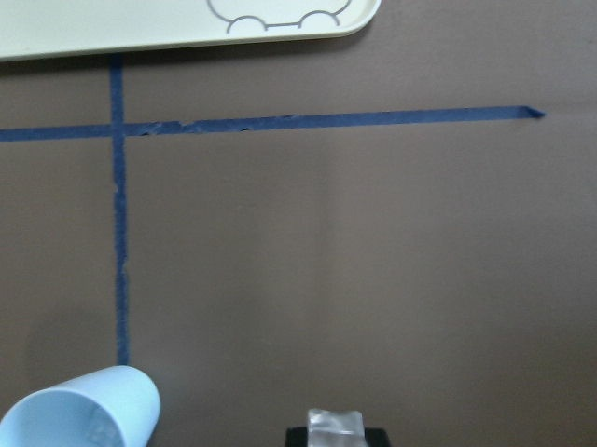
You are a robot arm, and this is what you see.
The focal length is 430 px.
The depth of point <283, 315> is 0.320 m.
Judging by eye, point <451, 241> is 0.320 m from the camera.
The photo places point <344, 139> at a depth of 0.324 m.
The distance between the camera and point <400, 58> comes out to 0.326 m.
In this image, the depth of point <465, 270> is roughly 0.319 m.
